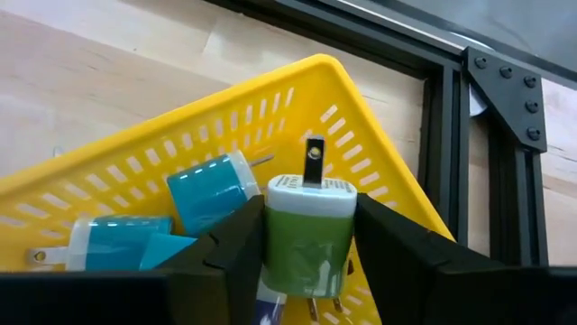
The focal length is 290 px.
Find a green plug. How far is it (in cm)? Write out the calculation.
Position in the image: (306, 238)
Opposite edges: (299, 295), (319, 139)
Span in the image = √((319 - 299)² + (295 - 139)²) = 157 px
True span ≈ 4.8 cm
Distance = focal length × true span / span in the image = 290 × 4.8 / 157 = 8.9 cm
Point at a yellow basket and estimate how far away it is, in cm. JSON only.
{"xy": [379, 153], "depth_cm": 12.0}
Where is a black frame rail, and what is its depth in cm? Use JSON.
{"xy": [451, 135], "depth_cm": 17.7}
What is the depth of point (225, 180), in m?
0.12
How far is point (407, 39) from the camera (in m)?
0.19
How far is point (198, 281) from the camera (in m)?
0.04
